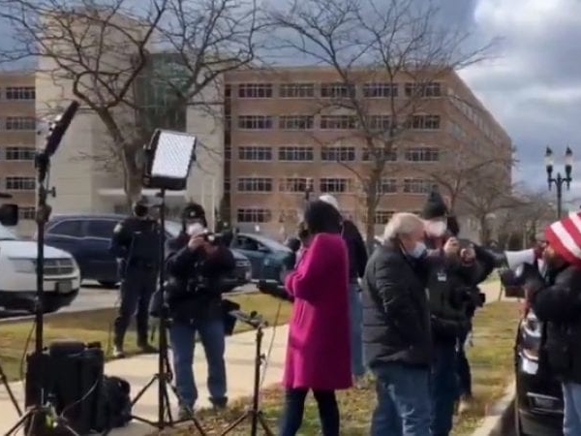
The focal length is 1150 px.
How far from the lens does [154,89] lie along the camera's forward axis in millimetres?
20328

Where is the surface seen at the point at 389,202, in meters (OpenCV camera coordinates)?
(6.47, -0.98, 74.94)

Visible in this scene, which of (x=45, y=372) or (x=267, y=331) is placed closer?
(x=45, y=372)

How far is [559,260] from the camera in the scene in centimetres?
682

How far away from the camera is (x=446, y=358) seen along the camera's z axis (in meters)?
8.43

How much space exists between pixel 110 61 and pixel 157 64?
4.99ft

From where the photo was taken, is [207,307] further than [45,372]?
Yes

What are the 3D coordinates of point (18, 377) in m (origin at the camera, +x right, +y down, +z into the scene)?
(-2.65, 1.56, 11.23)

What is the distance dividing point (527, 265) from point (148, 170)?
2.98 metres

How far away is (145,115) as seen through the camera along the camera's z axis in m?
18.7

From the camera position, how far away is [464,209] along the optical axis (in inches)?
1897

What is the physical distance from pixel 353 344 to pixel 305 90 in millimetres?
37239

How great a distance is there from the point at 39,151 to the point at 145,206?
5.22 meters

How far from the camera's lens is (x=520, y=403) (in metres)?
8.23

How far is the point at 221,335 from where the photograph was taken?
9227 mm

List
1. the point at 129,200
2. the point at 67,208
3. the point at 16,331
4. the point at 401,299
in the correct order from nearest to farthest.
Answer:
1. the point at 401,299
2. the point at 16,331
3. the point at 129,200
4. the point at 67,208

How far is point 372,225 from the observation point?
2170cm

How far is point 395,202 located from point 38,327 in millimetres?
66994

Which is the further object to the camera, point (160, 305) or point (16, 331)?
point (16, 331)

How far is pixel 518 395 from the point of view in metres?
8.27

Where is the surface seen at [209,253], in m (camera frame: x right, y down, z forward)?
(-0.63, 0.28, 8.98)

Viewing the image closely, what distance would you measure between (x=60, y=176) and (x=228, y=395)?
6099 cm

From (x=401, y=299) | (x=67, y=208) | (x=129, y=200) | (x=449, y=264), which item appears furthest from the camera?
(x=67, y=208)
